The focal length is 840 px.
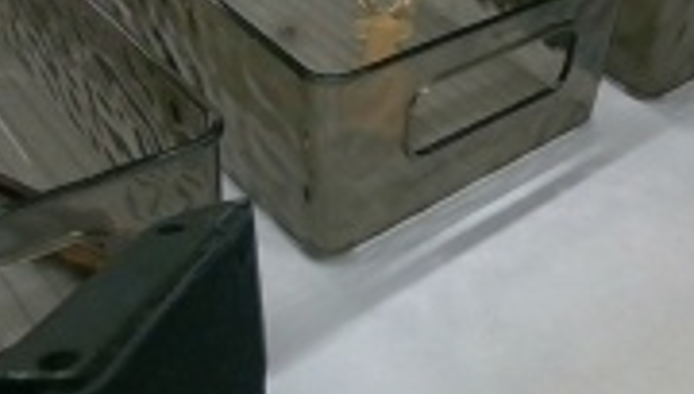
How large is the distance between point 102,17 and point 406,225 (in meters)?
0.121

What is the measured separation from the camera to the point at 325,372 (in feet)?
0.859

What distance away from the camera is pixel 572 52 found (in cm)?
31.5

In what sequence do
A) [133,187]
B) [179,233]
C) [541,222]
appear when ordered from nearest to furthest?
[179,233] → [133,187] → [541,222]

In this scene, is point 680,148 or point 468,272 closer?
point 468,272

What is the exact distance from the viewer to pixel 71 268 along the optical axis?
28.7 cm

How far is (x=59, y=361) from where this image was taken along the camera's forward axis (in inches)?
2.74

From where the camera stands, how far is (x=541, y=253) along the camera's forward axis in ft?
0.986

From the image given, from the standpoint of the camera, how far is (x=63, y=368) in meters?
0.068

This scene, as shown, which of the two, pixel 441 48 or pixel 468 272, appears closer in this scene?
pixel 441 48

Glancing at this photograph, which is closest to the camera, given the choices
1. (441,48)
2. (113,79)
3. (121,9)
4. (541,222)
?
(441,48)

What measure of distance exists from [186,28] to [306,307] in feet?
0.340

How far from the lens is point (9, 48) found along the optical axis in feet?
1.247

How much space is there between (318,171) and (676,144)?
173 millimetres

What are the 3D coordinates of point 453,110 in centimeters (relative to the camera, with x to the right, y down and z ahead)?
(4.6, -3.7, 35.9)

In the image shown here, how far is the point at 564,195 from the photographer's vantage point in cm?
32.3

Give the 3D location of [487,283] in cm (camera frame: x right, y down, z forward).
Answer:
(5.0, 3.0, 28.9)

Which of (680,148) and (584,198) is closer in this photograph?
(584,198)

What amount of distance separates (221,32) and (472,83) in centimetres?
13.5

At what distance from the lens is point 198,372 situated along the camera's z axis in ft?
0.269

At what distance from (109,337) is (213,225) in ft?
0.075

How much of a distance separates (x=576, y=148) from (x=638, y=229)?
0.168ft

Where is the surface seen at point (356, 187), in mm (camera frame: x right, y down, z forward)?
(4, -3, 282)
